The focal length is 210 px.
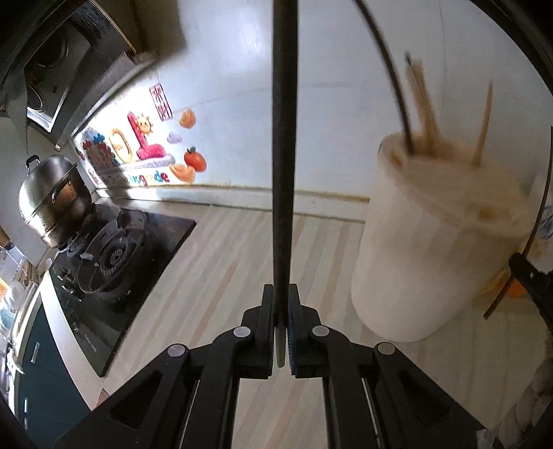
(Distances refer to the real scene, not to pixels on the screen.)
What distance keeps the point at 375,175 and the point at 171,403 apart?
12.58 inches

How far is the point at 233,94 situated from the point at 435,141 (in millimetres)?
260

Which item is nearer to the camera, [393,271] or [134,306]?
[393,271]

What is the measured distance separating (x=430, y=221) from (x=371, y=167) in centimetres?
19.3

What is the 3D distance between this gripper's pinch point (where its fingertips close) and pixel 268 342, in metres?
0.060

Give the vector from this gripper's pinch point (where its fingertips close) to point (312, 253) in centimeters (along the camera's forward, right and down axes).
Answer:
(18.9, 4.8, -1.0)

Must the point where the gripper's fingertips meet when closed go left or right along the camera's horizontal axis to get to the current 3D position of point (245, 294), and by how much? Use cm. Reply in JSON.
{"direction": "left", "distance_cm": 5.0}

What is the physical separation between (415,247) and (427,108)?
4.65 inches

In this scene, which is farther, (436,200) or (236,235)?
(236,235)

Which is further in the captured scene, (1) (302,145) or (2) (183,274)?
(2) (183,274)

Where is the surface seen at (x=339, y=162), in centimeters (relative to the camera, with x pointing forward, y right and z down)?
(28.2, 8.5, -10.8)

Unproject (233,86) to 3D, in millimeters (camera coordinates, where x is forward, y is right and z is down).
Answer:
(235, -66, -211)

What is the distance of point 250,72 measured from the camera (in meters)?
0.214

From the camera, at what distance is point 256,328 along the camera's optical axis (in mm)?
78

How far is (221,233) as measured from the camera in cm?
37.8

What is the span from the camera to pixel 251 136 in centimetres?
29.6

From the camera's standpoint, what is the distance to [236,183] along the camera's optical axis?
0.384 meters

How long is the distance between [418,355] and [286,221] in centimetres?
26.4

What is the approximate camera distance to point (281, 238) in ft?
0.219

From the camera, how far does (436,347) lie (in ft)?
0.632

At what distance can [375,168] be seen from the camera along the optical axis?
10.52 inches

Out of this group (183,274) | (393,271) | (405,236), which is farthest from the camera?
(183,274)

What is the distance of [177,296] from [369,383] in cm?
32.2

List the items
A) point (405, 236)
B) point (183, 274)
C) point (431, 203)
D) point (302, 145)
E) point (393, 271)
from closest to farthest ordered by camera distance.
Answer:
point (431, 203) → point (405, 236) → point (393, 271) → point (302, 145) → point (183, 274)

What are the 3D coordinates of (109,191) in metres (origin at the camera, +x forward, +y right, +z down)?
(0.600, -0.655, -0.174)

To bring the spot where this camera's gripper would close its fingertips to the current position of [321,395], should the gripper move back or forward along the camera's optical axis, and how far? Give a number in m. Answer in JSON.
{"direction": "forward", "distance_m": 0.062}

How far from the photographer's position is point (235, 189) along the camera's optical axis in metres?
0.392
